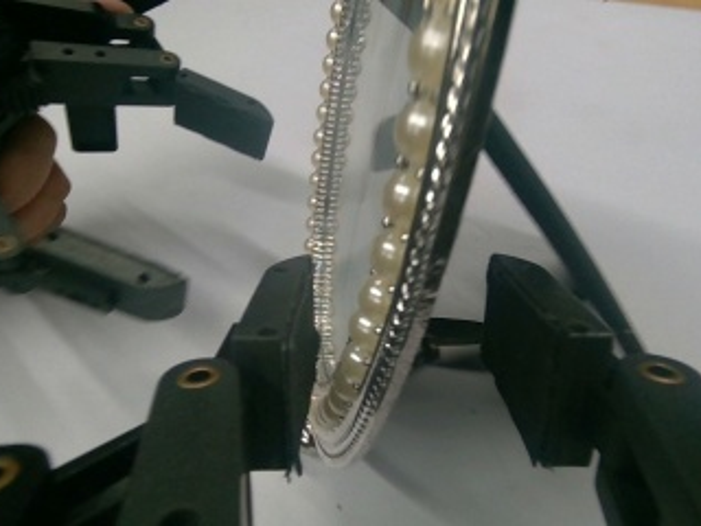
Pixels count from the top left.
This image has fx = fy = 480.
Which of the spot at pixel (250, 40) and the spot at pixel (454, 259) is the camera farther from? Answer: The spot at pixel (250, 40)
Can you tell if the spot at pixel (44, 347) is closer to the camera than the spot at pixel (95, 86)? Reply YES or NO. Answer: NO
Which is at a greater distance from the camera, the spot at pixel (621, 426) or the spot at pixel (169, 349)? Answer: The spot at pixel (169, 349)
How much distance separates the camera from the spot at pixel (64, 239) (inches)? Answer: Around 5.4 inches
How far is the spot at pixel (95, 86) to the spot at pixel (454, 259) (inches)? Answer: Around 6.0 inches
